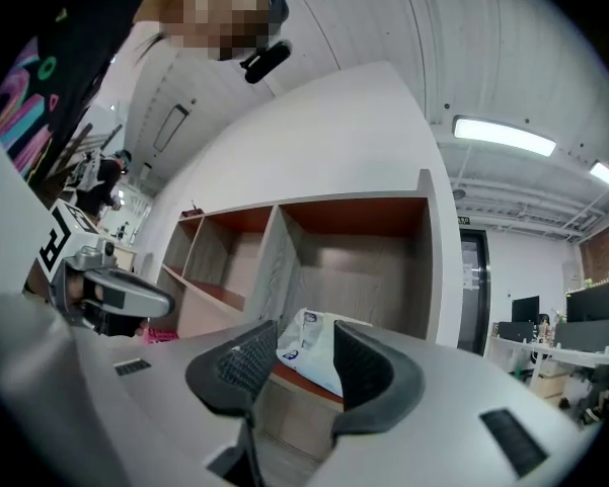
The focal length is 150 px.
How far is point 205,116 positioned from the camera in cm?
142.9

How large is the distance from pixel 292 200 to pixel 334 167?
0.955 feet

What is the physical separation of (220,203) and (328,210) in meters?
0.696

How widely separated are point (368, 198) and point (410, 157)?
33.3 centimetres

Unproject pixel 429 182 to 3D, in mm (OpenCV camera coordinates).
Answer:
(179, -87, 177)

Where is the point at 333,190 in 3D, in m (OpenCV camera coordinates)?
(0.088, -0.157, 0.441)

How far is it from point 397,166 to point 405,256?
10.88 inches

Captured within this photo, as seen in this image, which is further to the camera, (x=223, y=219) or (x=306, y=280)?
(x=223, y=219)

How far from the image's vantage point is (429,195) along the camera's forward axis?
0.171m

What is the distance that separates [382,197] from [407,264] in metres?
0.163

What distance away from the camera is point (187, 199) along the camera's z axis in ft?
3.472

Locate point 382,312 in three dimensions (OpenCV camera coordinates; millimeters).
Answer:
(153, 135, 268)

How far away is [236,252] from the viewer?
0.505 metres

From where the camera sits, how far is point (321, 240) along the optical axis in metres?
0.374

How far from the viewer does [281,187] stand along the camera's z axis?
55.2cm

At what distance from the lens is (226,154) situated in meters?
1.025

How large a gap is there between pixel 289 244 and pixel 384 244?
0.678ft

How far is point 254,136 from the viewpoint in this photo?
914 millimetres

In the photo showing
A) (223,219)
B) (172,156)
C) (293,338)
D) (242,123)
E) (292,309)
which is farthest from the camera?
(172,156)

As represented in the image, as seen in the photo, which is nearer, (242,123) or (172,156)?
(242,123)

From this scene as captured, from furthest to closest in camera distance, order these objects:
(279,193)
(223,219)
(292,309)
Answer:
(279,193) → (223,219) → (292,309)

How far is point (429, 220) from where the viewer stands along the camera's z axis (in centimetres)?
16.5

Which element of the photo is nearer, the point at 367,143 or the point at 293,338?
the point at 293,338
